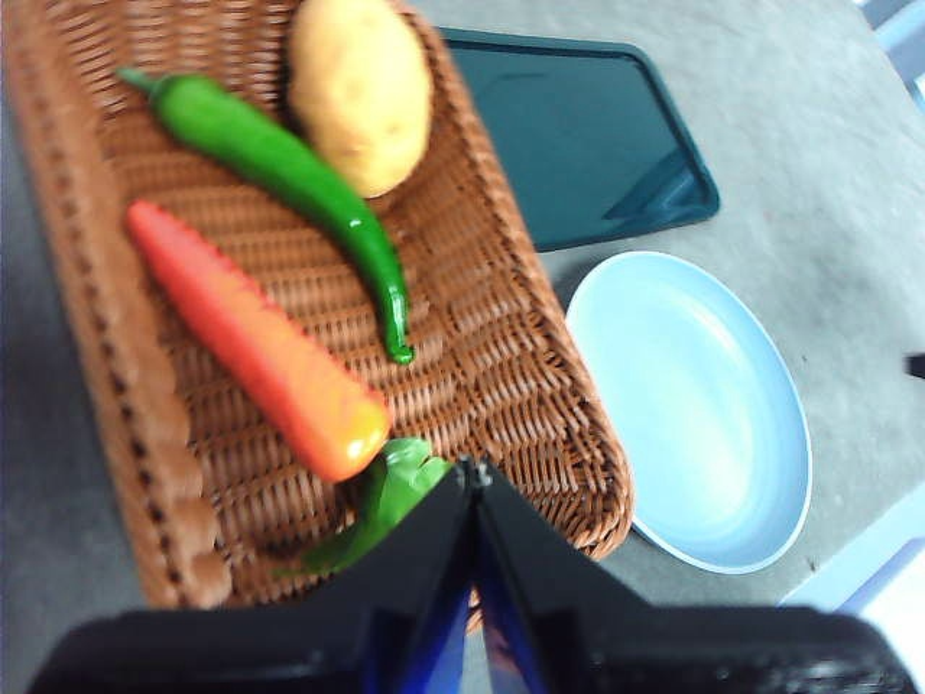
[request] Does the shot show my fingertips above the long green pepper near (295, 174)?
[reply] no
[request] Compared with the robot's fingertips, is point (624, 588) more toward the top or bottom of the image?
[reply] bottom
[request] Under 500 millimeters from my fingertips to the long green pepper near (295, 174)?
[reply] yes
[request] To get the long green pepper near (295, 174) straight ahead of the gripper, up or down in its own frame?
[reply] up
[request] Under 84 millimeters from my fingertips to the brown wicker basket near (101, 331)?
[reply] no
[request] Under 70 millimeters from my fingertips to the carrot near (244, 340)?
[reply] no
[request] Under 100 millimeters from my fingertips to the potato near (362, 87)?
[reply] no
